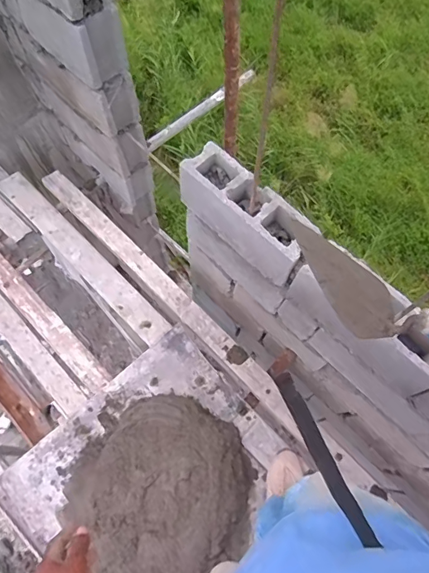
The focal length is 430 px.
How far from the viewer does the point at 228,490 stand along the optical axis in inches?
54.36

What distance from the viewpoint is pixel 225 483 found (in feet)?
4.53

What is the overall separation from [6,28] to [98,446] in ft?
4.88

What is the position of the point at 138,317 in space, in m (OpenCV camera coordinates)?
(-0.288, 0.115, 1.666)

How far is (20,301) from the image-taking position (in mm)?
1689

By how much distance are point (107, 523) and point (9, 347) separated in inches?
28.40

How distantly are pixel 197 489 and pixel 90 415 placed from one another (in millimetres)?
447

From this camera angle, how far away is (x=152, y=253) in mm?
2766

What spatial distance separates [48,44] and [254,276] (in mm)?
949

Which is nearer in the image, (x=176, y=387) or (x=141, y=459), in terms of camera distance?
(x=141, y=459)

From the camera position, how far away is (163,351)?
159.0cm

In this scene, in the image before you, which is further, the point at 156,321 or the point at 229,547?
the point at 156,321

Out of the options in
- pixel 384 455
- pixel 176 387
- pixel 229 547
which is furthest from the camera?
pixel 384 455

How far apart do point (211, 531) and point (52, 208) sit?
4.514 ft

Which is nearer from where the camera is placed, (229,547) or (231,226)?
(231,226)

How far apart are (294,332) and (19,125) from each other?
1.54 m

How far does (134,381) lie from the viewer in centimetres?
155.7

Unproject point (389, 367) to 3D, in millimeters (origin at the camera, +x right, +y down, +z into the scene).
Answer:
(466, 215, 1132)

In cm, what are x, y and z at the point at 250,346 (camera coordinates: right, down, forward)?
(19.4, 31.7, 231.1)

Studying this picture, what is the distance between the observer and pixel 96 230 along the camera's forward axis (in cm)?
182.0

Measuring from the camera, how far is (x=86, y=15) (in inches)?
41.82

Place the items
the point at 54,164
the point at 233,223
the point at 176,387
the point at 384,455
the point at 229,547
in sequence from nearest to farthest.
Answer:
the point at 233,223, the point at 229,547, the point at 176,387, the point at 384,455, the point at 54,164

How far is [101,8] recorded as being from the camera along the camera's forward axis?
107.5cm
